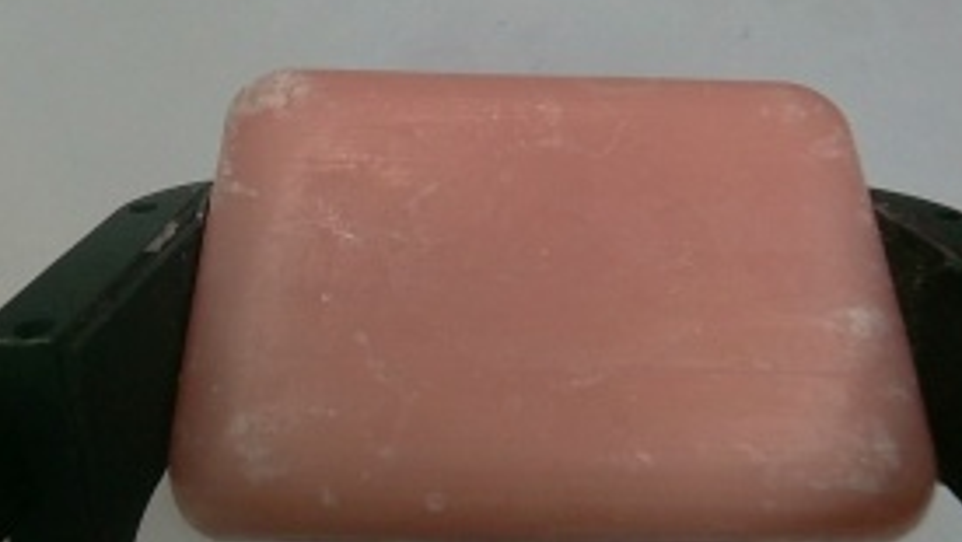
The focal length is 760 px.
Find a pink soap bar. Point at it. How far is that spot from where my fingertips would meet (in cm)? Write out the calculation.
Where the fingertips would meet: at (519, 232), depth ≈ 11.4 cm
Pink soap bar: at (543, 340), depth ≈ 7.4 cm
Ahead = object depth - fingertip depth = 7.4 - 11.4 = -4.0 cm
Right of the fingertips ≈ -0.1 cm
Down from the fingertips ≈ 0.8 cm
Total distance = √(ahead² + right² + down²) = √((-4.0)² + (-0.1)² + 0.8²) = 4.1 cm
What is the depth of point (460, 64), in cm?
17.5
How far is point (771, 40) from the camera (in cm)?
17.9
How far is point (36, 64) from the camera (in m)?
0.174
